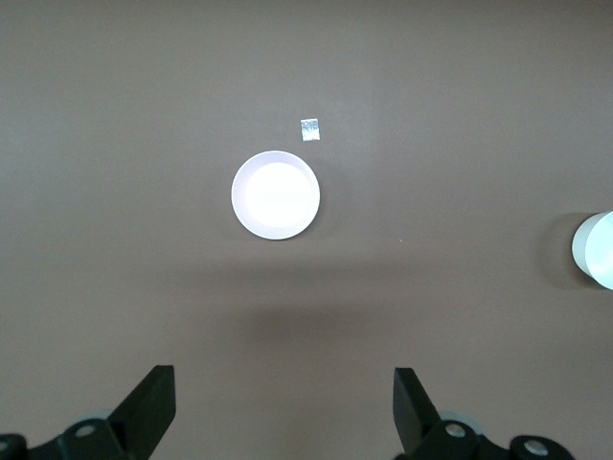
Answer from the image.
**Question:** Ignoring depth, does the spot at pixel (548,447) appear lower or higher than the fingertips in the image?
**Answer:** lower

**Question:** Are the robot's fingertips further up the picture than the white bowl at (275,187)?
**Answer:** no

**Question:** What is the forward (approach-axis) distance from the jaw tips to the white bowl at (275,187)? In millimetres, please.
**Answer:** 386

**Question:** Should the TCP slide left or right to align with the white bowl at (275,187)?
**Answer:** left

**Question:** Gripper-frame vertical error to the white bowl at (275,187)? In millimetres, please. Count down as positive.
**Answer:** -97

